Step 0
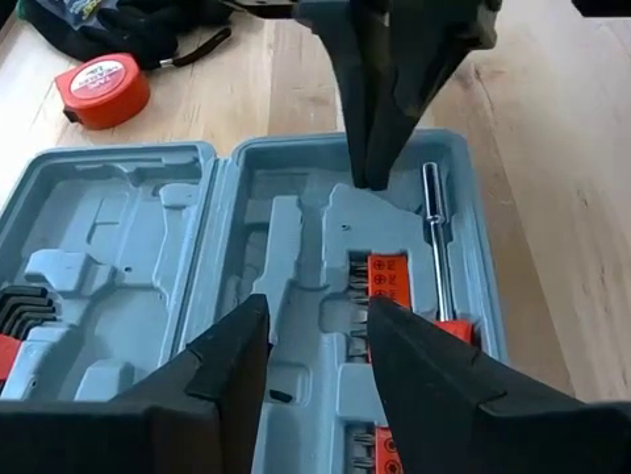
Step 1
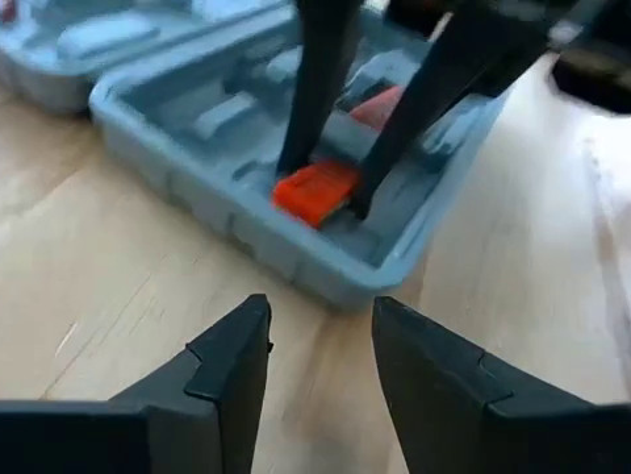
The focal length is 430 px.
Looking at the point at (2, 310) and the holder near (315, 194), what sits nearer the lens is the point at (2, 310).
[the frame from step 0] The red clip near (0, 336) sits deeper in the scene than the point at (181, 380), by 13 cm.
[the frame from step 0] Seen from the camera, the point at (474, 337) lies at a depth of 17 cm.
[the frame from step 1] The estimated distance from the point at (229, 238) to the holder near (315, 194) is 4 cm.
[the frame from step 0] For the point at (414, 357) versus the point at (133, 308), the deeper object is the point at (133, 308).
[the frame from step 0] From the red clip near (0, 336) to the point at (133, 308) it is 6 cm.
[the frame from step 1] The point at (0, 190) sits 13 cm from the camera.
